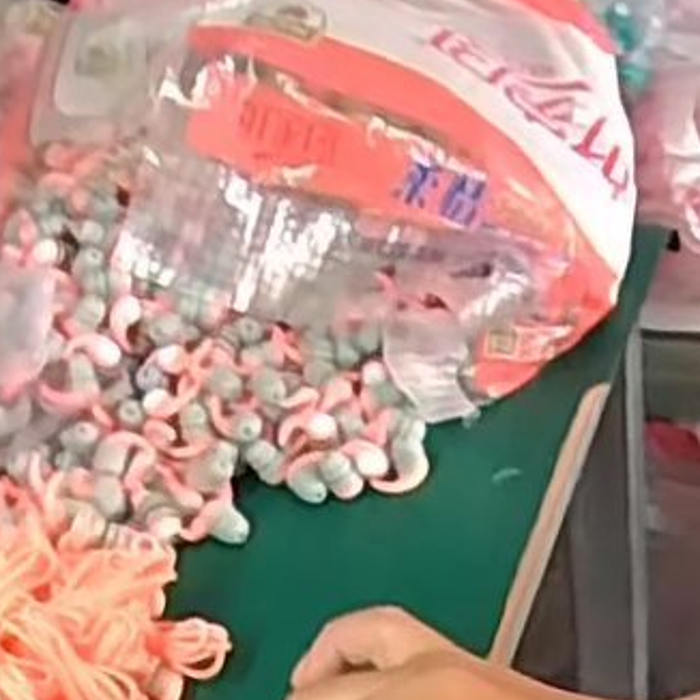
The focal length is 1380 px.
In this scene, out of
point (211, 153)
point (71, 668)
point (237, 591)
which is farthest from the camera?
point (211, 153)

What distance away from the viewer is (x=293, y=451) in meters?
0.548

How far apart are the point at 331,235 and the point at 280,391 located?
0.226 ft

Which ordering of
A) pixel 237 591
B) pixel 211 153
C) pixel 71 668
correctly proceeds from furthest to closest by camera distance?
1. pixel 211 153
2. pixel 237 591
3. pixel 71 668

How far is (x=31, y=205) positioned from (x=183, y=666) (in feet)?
0.788

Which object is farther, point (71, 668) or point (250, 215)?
point (250, 215)

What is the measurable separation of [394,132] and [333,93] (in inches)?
1.18

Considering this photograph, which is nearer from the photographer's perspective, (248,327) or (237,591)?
(237,591)

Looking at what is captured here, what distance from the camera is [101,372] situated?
0.560 meters

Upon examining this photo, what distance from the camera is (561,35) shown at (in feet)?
2.134

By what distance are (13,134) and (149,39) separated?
0.244ft

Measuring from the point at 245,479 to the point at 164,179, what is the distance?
14.6 cm

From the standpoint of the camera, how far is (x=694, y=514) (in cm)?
83.3

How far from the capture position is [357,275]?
587 mm

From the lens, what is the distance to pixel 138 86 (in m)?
0.633

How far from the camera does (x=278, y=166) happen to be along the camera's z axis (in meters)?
0.569

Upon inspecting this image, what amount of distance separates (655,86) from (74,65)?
31.5cm

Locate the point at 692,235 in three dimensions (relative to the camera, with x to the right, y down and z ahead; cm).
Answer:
(17.7, -5.9, 71.6)

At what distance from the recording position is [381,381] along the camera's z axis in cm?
57.3

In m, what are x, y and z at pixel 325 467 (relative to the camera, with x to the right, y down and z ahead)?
(-0.009, 0.045, 0.532)

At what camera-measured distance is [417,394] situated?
54.9 cm

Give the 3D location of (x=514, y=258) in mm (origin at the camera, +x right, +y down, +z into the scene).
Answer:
(63, -34, 530)

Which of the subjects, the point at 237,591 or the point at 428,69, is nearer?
the point at 237,591
